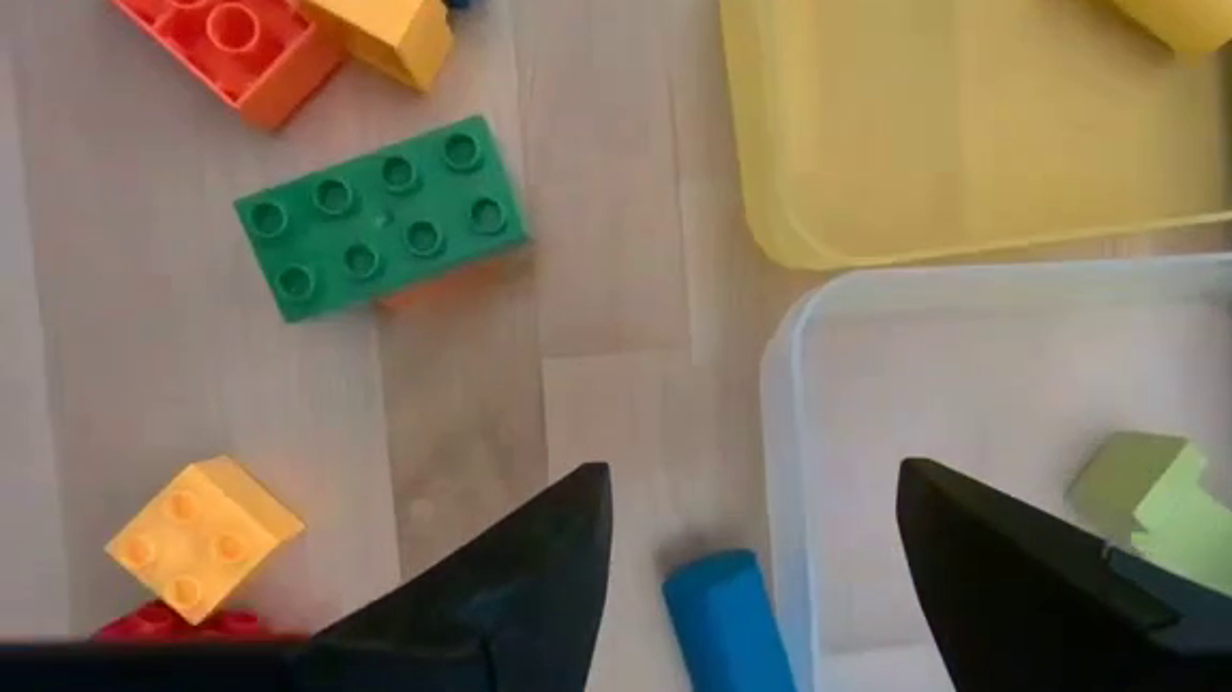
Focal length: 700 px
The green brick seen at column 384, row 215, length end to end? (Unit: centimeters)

about 6.4 centimeters

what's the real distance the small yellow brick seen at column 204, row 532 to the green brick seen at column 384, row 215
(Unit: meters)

about 0.102 meters

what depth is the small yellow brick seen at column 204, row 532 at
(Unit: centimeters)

about 18.9 centimeters

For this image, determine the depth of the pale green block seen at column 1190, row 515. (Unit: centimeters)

about 21.8 centimeters

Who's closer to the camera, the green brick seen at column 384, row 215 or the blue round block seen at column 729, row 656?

the green brick

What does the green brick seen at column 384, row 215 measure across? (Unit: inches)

about 1.3 inches

